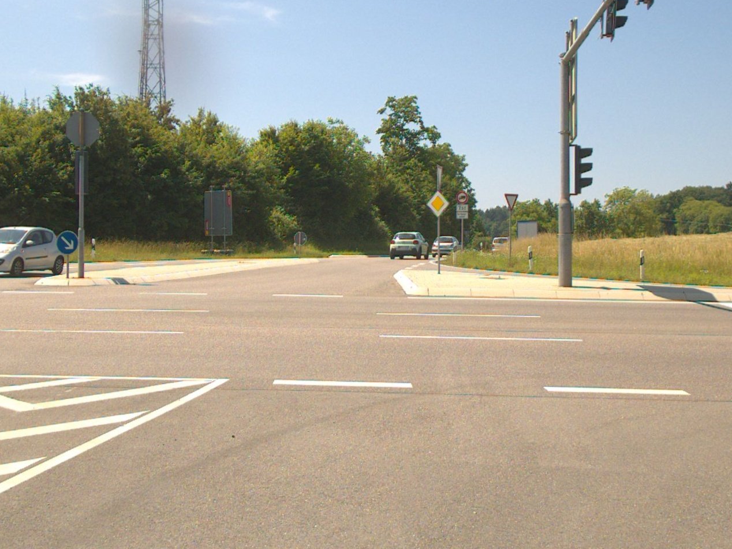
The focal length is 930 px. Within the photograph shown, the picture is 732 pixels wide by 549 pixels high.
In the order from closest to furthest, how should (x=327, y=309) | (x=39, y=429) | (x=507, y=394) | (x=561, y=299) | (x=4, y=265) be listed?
(x=39, y=429) → (x=507, y=394) → (x=327, y=309) → (x=561, y=299) → (x=4, y=265)

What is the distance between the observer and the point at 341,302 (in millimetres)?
19670

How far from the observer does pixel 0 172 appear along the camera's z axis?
5302cm

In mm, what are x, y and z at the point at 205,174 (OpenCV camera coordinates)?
(-11189, -6629, 64467)

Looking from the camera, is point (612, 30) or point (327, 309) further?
point (612, 30)

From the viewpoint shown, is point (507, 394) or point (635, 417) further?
point (507, 394)

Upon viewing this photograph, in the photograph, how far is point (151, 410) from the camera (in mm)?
8266

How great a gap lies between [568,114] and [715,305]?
582cm

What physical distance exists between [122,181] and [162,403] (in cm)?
5140

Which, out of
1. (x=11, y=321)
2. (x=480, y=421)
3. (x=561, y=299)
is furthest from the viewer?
(x=561, y=299)

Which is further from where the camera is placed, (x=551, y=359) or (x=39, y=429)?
(x=551, y=359)

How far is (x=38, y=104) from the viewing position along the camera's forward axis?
65605 millimetres

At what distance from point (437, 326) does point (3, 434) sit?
9.39m

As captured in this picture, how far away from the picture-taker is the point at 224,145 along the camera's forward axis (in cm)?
7225

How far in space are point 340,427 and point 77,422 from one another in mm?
2191

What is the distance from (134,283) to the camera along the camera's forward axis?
25324mm

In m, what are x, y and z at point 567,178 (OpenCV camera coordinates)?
(5.01, -2.29, 23.33)

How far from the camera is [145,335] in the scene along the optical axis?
13.8m

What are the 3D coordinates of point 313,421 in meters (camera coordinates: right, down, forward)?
(-0.45, 1.18, 7.90)

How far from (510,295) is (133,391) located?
46.2 ft

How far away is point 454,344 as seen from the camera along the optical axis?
13.4 metres

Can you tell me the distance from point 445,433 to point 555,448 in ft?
2.83

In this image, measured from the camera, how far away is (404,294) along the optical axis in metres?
22.1
